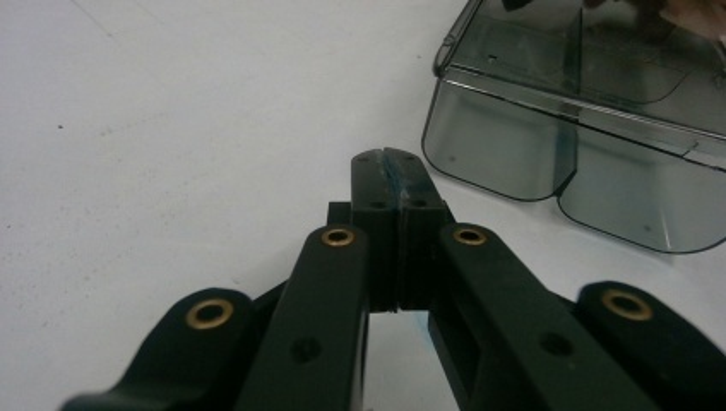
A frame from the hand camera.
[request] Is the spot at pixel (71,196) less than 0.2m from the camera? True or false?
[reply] True
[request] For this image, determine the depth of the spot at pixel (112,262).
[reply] Approximately 0.123m
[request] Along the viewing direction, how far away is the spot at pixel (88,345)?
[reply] Approximately 0.106m
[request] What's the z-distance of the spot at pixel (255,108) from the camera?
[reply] Approximately 0.185m
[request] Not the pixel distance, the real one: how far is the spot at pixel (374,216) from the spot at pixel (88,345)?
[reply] Approximately 0.093m
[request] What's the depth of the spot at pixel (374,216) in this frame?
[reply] Approximately 0.084m
